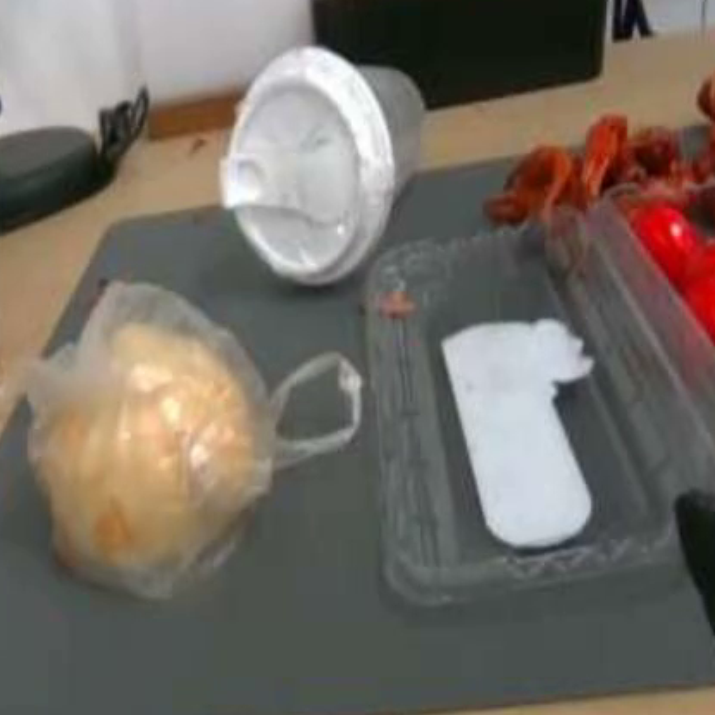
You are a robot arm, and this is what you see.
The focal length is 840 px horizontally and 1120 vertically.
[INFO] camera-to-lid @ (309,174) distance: 42 centimeters
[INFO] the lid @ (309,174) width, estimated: 9 centimeters
